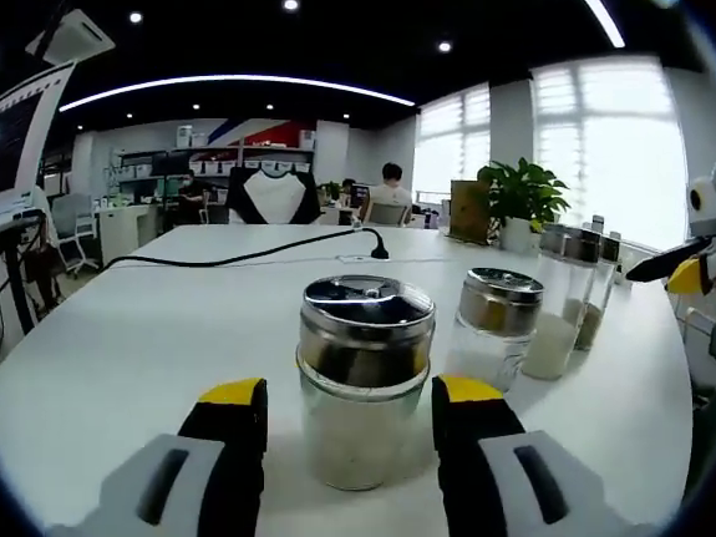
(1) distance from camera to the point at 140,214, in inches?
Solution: 95.9
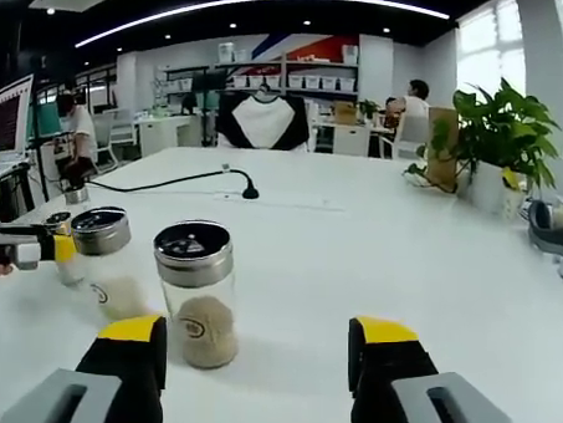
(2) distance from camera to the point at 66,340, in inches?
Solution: 6.9
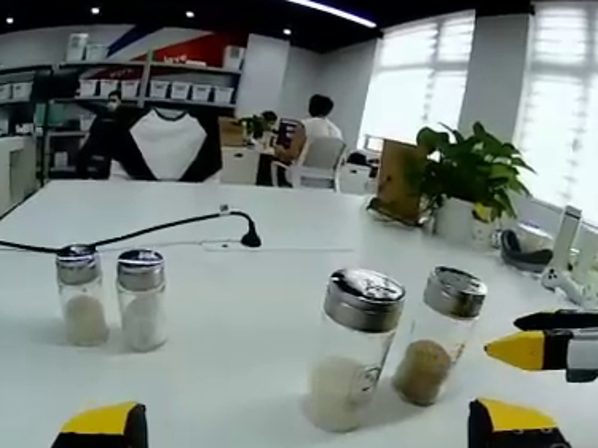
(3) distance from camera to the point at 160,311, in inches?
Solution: 11.0
